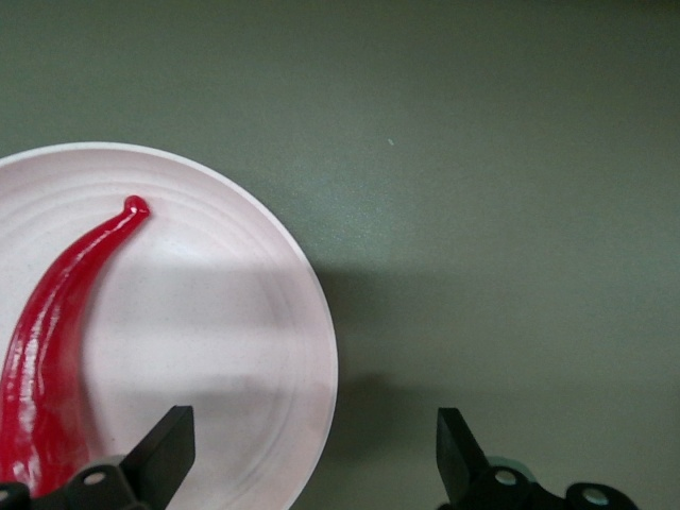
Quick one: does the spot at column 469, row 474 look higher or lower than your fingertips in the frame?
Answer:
Lower.
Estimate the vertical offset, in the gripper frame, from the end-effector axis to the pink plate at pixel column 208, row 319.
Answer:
Up 1.2 inches.
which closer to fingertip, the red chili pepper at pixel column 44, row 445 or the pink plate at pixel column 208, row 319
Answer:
The pink plate.
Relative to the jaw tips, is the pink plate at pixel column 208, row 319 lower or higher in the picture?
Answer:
Higher.
